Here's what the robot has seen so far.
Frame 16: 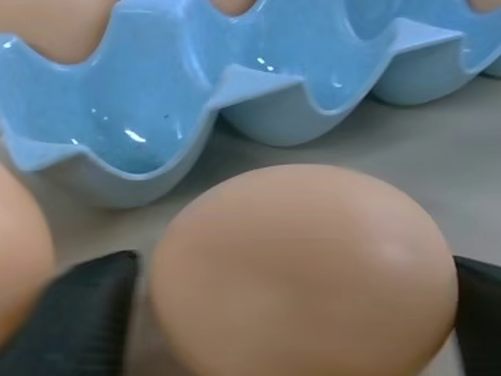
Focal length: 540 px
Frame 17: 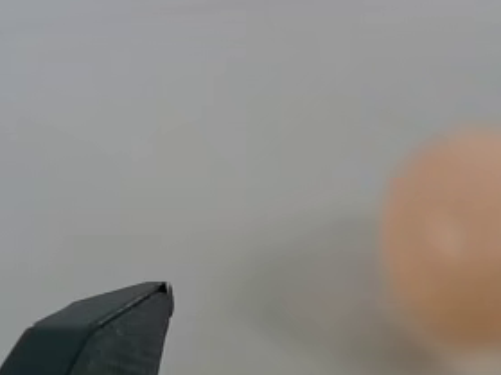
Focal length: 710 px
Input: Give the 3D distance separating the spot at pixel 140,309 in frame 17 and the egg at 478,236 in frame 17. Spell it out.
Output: seven centimetres
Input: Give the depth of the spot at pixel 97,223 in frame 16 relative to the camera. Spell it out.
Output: thirteen centimetres
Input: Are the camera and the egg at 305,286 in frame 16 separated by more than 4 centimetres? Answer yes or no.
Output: yes
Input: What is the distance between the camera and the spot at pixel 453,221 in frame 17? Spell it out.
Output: fourteen centimetres
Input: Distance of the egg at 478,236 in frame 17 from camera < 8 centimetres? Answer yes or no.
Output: no
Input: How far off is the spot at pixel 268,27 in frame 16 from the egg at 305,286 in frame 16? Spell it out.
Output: ten centimetres
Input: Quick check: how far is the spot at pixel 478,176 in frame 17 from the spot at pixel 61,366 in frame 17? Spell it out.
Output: ten centimetres
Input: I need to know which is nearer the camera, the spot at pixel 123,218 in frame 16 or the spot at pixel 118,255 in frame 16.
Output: the spot at pixel 118,255 in frame 16
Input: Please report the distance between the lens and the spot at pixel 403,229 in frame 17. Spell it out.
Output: fourteen centimetres
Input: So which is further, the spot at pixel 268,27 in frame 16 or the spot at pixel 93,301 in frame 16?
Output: the spot at pixel 268,27 in frame 16
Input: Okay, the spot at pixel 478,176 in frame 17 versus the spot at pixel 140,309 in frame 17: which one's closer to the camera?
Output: the spot at pixel 140,309 in frame 17
